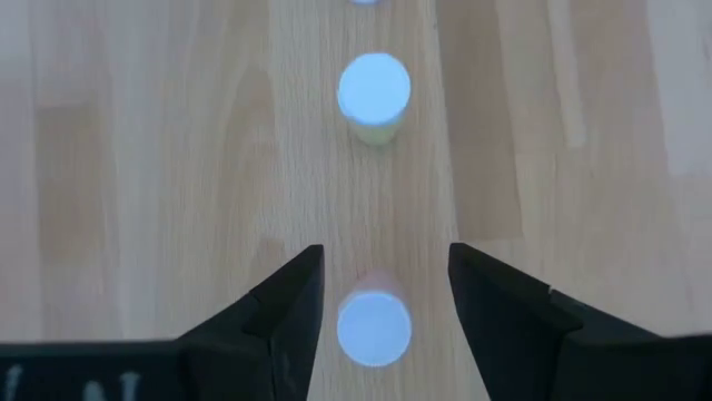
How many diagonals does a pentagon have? A pentagon has five diagonals.
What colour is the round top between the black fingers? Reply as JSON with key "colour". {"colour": "white"}
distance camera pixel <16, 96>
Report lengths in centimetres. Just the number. 26.0
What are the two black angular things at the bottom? They are the fingers of a gripper.
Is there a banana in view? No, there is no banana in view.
